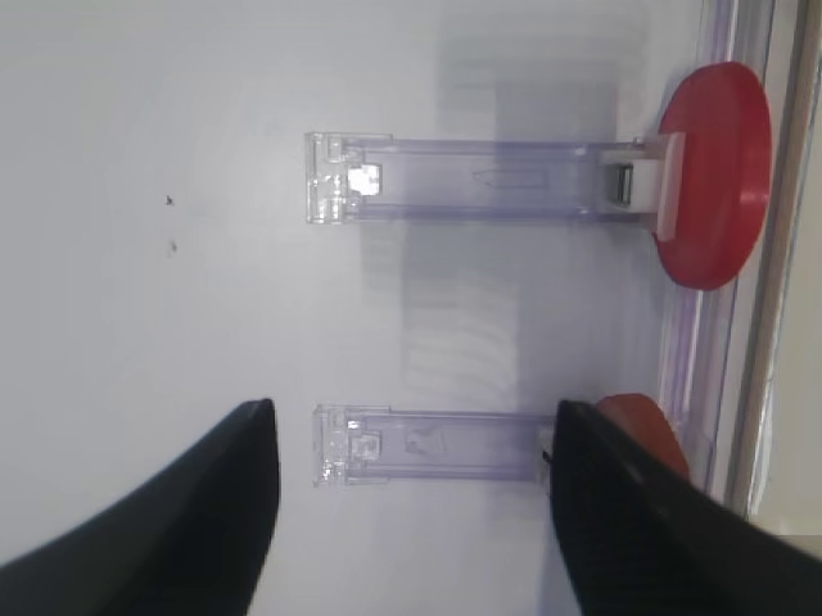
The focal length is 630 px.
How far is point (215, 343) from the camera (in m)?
0.293
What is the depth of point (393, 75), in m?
0.267
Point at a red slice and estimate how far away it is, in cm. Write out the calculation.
Pixel: (716, 173)
Edge pixels: (709, 289), (720, 63)
Size in pixels = √((720 − 709)² + (289 − 63)²) = 226 px
Actual size ≈ 7.6 cm
Depth = focal length × actual size ÷ size in pixels = 630 × 7.6 ÷ 226 = 21.2 cm
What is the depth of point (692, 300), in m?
0.288
